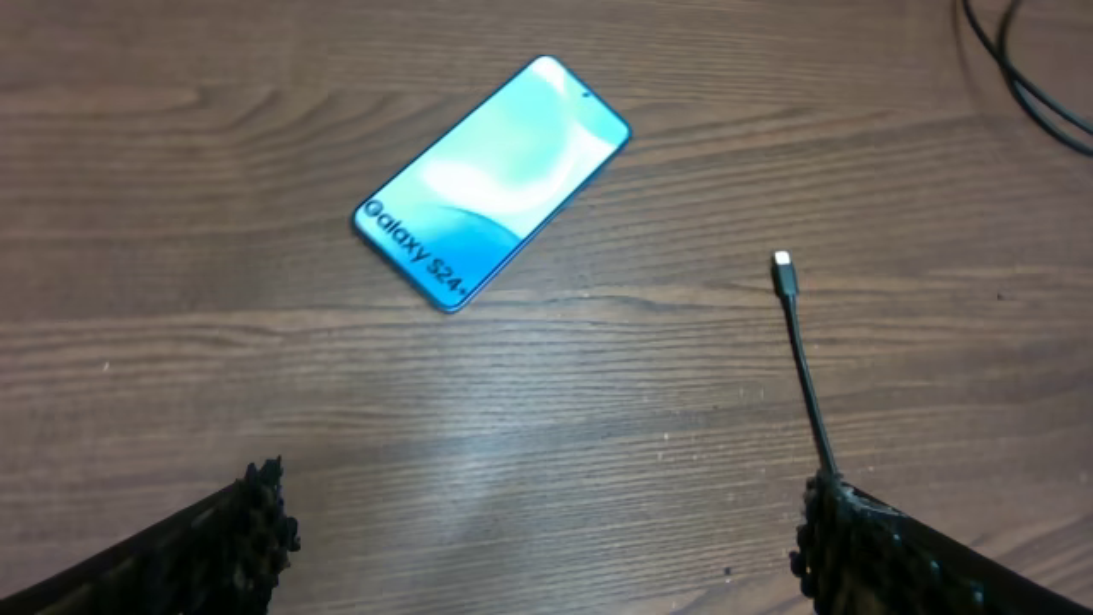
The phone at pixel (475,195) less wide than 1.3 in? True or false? False.
